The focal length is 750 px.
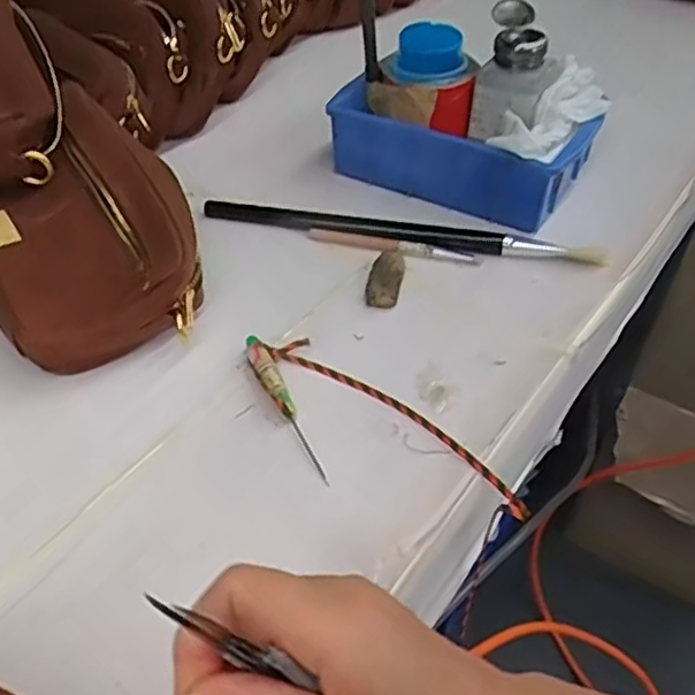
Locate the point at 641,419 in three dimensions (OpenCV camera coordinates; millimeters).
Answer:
(383, 94, 983)

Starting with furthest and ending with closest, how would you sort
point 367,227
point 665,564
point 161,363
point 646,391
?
1. point 665,564
2. point 646,391
3. point 367,227
4. point 161,363

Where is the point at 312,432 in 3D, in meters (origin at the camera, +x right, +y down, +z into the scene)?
(-0.020, 0.048, 0.430)

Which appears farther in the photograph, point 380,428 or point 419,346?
point 419,346

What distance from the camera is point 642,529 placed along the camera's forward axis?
1.062 metres

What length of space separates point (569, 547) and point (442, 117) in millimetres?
774

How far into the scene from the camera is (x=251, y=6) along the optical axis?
2.370ft

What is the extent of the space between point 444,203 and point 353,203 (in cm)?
10.2

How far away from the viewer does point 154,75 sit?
62.4 centimetres

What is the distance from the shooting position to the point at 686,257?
781 millimetres

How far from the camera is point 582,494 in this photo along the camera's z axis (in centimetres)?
105.7

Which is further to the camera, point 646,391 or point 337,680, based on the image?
point 646,391

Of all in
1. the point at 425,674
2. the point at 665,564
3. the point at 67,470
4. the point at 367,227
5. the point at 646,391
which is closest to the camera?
the point at 425,674

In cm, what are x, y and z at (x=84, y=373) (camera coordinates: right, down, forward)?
(-15.9, 1.6, 45.8)

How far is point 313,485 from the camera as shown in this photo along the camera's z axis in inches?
16.00

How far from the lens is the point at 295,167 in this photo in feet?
2.304

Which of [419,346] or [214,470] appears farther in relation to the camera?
[419,346]

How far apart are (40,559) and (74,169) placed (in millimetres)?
250

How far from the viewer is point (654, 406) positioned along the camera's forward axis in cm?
96.4

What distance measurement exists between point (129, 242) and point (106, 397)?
0.100 m

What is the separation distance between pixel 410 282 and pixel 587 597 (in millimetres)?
858

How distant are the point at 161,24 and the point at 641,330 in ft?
2.078

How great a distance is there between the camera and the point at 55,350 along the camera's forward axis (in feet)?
1.482
